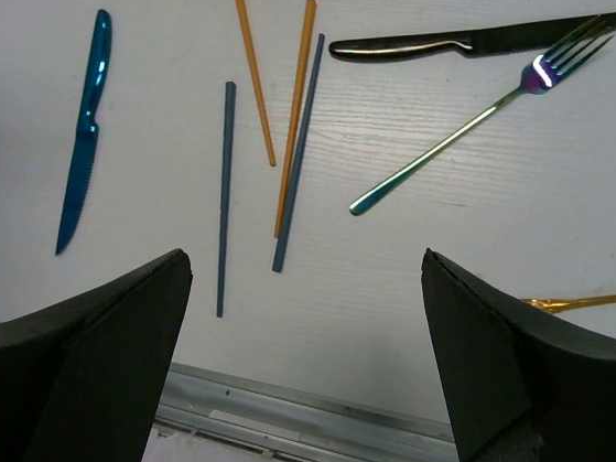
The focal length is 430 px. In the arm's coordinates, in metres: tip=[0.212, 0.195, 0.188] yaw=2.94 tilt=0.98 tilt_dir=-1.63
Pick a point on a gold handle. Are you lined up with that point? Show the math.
Gold handle: pixel (598, 297)
Spot straight below the gripper: (364, 255)
Gap right in the image ~ 0.160 m
Gap up in the image ~ -0.028 m
Image right, in the arm's axes = (cos(yaw), sin(yaw)) = (cos(2.94), sin(2.94)) = (-0.980, 0.200)
Image up, in the arm's axes = (-sin(yaw), cos(yaw)) = (-0.200, -0.980)
Move = gap right * image right + gap up * image up = 0.160 * (-0.980, 0.200) + (-0.028) * (-0.200, -0.980) = (-0.151, 0.059) m
New position = tip + move = (0.212, 0.195) + (-0.151, 0.059) = (0.061, 0.254) m
Distance to move = sqrt((-0.151)**2 + 0.059**2) = 0.162 m
Lined up (within 0.02 m)? 0.162 >= 0.02, so no
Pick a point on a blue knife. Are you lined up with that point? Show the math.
Blue knife: pixel (84, 130)
Spot straight below the gripper: (364, 255)
Gap right in the image ~ -0.242 m
Gap up in the image ~ 0.105 m
Image right, in the arm's axes = (cos(yaw), sin(yaw)) = (cos(2.94), sin(2.94)) = (-0.980, 0.200)
Image up, in the arm's axes = (-sin(yaw), cos(yaw)) = (-0.200, -0.980)
Move = gap right * image right + gap up * image up = -0.242 * (-0.980, 0.200) + 0.105 * (-0.200, -0.980) = (0.216, -0.151) m
New position = tip + move = (0.212, 0.195) + (0.216, -0.151) = (0.428, 0.044) m
Distance to move = sqrt(0.216**2 + (-0.151)**2) = 0.264 m
Lined up (within 0.02 m)? 0.264 >= 0.02, so no
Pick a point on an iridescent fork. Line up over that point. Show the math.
Iridescent fork: pixel (455, 136)
Spot straight below the gripper: (364, 255)
Gap right in the image ~ 0.067 m
Gap up in the image ~ 0.086 m
Image right, in the arm's axes = (cos(yaw), sin(yaw)) = (cos(2.94), sin(2.94)) = (-0.980, 0.200)
Image up, in the arm's axes = (-sin(yaw), cos(yaw)) = (-0.200, -0.980)
Move = gap right * image right + gap up * image up = 0.067 * (-0.980, 0.200) + 0.086 * (-0.200, -0.980) = (-0.083, -0.071) m
New position = tip + move = (0.212, 0.195) + (-0.083, -0.071) = (0.129, 0.124) m
Distance to move = sqrt((-0.083)**2 + (-0.071)**2) = 0.109 m
Lined up to begin with (within 0.02 m)? 0.109 >= 0.02, so no
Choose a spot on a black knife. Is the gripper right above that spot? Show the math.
Black knife: pixel (477, 42)
Spot straight below the gripper: (364, 255)
Gap right in the image ~ 0.085 m
Gap up in the image ~ 0.155 m
Image right, in the arm's axes = (cos(yaw), sin(yaw)) = (cos(2.94), sin(2.94)) = (-0.980, 0.200)
Image up, in the arm's axes = (-sin(yaw), cos(yaw)) = (-0.200, -0.980)
Move = gap right * image right + gap up * image up = 0.085 * (-0.980, 0.200) + 0.155 * (-0.200, -0.980) = (-0.114, -0.135) m
New position = tip + move = (0.212, 0.195) + (-0.114, -0.135) = (0.098, 0.060) m
Distance to move = sqrt((-0.114)**2 + (-0.135)**2) = 0.177 m
Lined up (within 0.02 m)? 0.177 >= 0.02, so no
